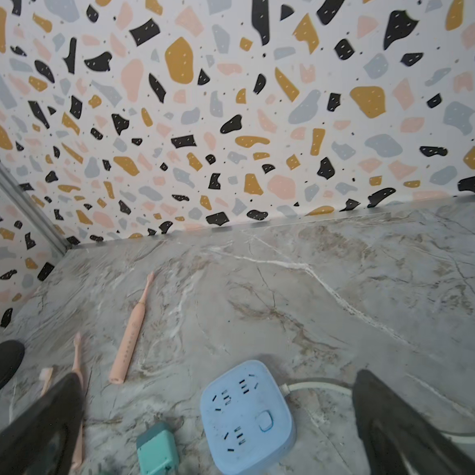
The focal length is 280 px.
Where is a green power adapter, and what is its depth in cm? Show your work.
Pixel: (157, 454)
Edges: (137, 452), (175, 445)
Span in the image = √((175 − 137)² + (452 − 445)²) = 39 px
Physical span ≈ 4.7 cm
Distance from the camera = focal length × physical span / span in the image = 280 × 4.7 / 39 = 33.7 cm
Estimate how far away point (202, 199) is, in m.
0.647
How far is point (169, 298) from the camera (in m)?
0.536
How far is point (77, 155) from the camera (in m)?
0.651
